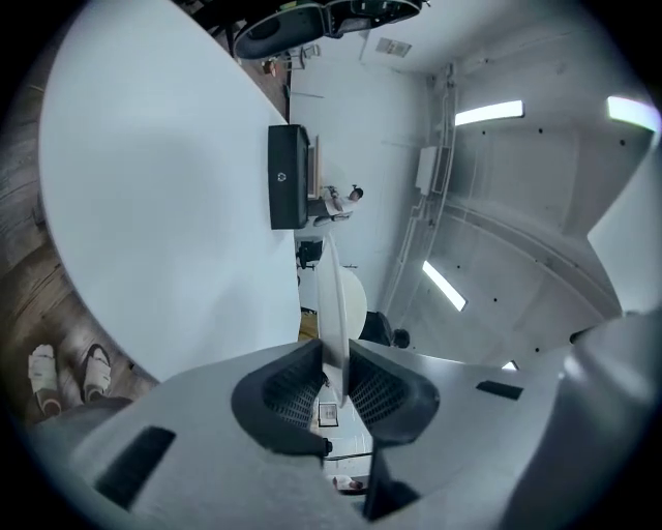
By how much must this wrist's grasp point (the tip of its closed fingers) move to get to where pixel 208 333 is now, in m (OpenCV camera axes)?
(-0.145, 0.025, 0.031)

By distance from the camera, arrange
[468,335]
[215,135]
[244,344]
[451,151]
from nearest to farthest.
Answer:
[215,135] → [244,344] → [451,151] → [468,335]

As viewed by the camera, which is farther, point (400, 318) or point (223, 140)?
point (400, 318)

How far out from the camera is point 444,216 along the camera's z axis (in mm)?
2856

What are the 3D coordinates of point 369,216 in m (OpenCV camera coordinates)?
(0.858, -1.039, 3.340)

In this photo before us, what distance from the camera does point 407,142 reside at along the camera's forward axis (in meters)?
2.538

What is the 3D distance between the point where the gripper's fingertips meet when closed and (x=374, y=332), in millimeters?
1273

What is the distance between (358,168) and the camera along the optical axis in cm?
283.9

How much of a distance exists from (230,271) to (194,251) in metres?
0.071

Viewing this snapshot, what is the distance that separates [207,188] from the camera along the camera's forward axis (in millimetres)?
139

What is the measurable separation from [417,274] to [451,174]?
2434 millimetres

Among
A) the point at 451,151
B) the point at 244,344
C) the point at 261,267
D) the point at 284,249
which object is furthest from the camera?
the point at 451,151

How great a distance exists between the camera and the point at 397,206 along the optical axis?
3226mm

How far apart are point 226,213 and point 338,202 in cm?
276.7

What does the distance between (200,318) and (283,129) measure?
1.202 ft

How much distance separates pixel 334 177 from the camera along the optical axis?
293.3 centimetres

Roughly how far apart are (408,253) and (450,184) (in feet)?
5.671

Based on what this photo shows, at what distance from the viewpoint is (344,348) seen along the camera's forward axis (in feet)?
0.248

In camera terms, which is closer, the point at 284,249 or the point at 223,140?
the point at 223,140

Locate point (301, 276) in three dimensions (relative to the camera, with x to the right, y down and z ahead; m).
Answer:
(-0.726, 0.326, 3.817)

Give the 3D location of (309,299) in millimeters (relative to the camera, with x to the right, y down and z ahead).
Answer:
(-568, 967, 4125)

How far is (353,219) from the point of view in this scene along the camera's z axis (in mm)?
3380

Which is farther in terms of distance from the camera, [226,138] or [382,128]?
[382,128]

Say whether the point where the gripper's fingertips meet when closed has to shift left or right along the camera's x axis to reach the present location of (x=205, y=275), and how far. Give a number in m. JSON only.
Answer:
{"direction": "left", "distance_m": 0.146}

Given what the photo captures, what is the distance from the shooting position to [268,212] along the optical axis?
0.333 meters

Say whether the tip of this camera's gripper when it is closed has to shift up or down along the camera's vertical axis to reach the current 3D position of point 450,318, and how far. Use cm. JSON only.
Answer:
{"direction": "down", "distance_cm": 110.5}

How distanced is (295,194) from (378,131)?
3.384 meters
